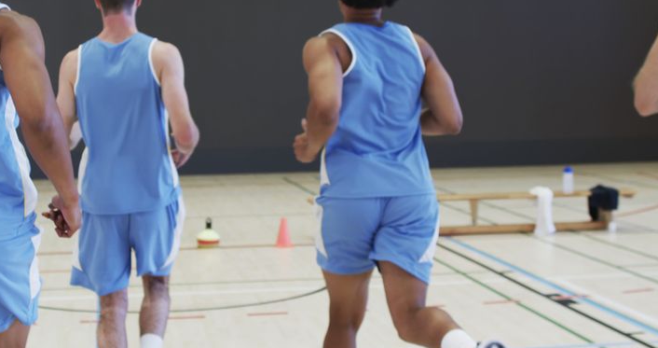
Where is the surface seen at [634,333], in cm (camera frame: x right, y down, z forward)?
(148, 77, 473)

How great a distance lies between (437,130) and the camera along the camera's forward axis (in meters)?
3.03

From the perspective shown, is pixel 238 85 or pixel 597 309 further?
pixel 238 85

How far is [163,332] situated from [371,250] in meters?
0.94

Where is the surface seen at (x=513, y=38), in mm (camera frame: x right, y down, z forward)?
(2467, -1819, 12805)

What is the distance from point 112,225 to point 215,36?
893cm

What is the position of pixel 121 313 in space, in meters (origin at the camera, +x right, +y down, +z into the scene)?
(-0.73, 0.50, 3.32)

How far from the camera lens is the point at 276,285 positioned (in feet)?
19.2

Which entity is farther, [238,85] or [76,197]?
[238,85]

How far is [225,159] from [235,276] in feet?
20.4

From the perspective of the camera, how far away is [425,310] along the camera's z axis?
282cm

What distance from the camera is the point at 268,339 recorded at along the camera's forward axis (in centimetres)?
463

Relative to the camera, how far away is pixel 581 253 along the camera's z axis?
6.84m

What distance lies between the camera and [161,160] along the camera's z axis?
3.33m

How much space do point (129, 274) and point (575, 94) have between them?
10532mm

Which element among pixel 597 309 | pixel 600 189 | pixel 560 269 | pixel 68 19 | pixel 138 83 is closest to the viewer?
pixel 138 83

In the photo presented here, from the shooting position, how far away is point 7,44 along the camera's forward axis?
6.63 feet

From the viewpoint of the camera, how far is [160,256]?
3380 millimetres

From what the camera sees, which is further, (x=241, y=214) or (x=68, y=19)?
(x=68, y=19)

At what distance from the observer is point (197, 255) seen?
6932mm

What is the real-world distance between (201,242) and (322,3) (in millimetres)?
5853

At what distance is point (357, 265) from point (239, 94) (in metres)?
9.32

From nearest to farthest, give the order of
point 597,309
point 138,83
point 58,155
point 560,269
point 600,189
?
point 58,155
point 138,83
point 597,309
point 560,269
point 600,189
